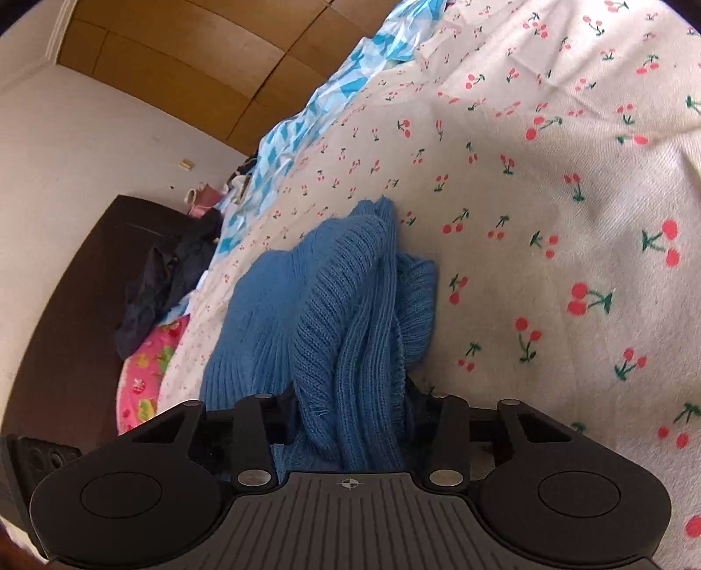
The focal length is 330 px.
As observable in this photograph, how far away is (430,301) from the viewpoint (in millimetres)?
149

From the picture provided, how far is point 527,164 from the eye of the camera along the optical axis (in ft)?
0.386

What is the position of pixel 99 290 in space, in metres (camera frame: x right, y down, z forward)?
(-1.007, -0.050, 1.023)

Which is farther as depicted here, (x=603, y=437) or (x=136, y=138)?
(x=136, y=138)

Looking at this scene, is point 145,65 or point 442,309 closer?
point 442,309

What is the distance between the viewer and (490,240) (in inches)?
5.46

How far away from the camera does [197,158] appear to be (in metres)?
1.863

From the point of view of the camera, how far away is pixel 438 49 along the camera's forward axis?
0.281 m

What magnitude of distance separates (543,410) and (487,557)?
0.073m

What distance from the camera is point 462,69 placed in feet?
0.661

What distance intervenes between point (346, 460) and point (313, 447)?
1.2cm

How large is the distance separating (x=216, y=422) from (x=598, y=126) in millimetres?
156

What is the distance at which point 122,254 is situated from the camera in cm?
114.7

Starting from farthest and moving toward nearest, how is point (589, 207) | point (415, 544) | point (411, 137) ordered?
1. point (411, 137)
2. point (589, 207)
3. point (415, 544)

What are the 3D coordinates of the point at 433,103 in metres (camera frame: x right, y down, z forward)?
(0.057, -0.137, 0.191)

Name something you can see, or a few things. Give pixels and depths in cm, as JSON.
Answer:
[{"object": "cherry-print sheet", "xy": [570, 219], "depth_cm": 10.2}]

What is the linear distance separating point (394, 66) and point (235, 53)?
1.894 m

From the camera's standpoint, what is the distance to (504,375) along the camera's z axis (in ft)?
0.367
